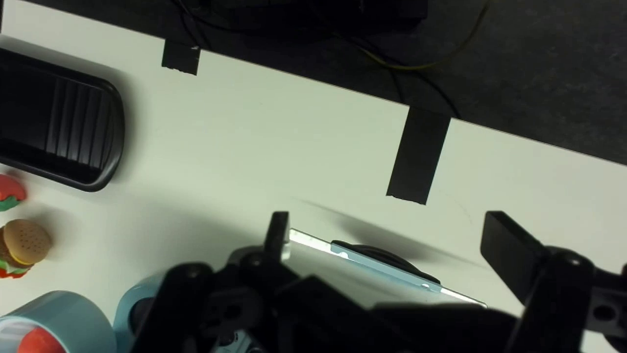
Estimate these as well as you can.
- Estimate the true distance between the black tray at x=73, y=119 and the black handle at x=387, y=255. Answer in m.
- ~0.464 meters
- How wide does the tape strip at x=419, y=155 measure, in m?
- ~0.050 meters
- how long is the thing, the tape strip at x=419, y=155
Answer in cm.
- ~11.2 centimeters
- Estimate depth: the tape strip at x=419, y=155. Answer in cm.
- ~43.7 centimeters
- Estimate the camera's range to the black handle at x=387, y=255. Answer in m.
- ~0.460 meters
